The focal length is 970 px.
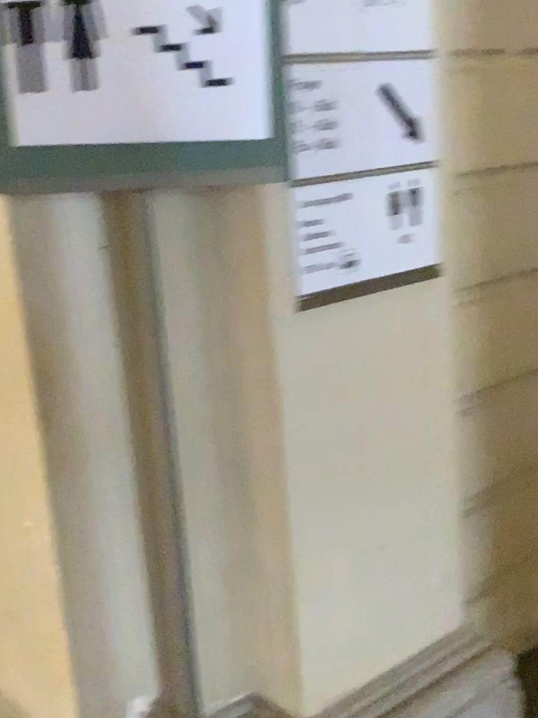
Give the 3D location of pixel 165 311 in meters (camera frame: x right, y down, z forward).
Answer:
(-0.20, -0.09, 1.90)

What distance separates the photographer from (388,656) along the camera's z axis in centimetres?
220

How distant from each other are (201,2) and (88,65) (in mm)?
204

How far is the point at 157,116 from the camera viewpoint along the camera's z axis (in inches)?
59.7

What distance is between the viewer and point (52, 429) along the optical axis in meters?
1.94

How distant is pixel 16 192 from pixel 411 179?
2.69ft

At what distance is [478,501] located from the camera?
2585 mm

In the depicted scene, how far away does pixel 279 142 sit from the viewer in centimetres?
154

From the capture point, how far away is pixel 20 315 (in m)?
1.87

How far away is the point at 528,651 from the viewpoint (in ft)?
9.27

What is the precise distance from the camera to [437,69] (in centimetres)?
208

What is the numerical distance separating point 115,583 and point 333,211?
0.91m

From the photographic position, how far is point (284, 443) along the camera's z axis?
1.89 meters

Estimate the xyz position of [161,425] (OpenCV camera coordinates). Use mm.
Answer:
(-203, 124, 1822)

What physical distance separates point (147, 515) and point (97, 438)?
0.67 ft

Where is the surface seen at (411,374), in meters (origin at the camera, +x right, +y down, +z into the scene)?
(0.31, 0.03, 2.11)

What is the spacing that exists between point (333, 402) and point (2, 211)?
0.74 meters
